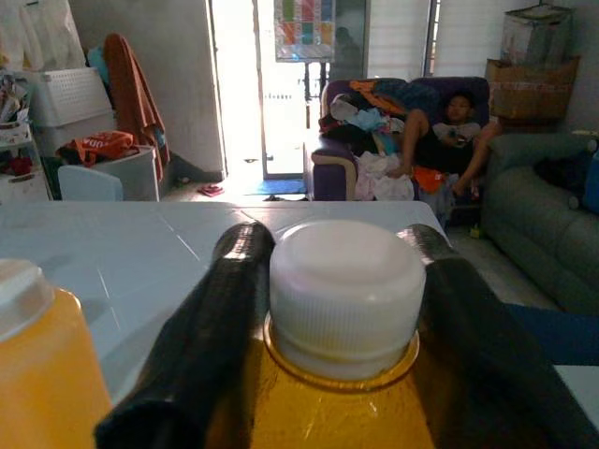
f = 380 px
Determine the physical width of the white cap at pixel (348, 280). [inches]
Around 1.0 in.

